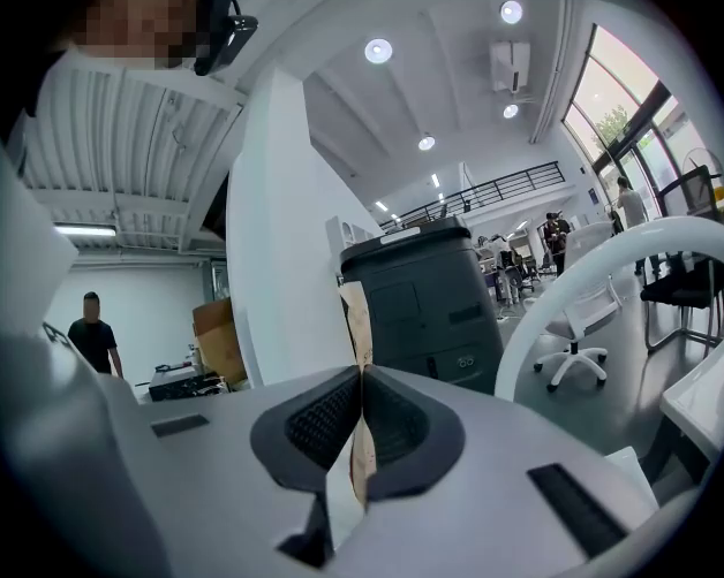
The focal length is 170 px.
<question>Say how far the spot at pixel column 302, row 351 is from the spot at pixel column 314, row 235. (in m) Just the number.</question>
<answer>0.366</answer>
<question>Tell me how far into the scene the spot at pixel column 302, row 351 sits, measured from the camera. (in m) Just the number.</question>
<answer>0.415</answer>
<question>Assess if the spot at pixel column 474, row 402 is at a larger distance from the camera than the spot at pixel column 466, row 185. Reply YES or NO.</question>
<answer>NO.</answer>
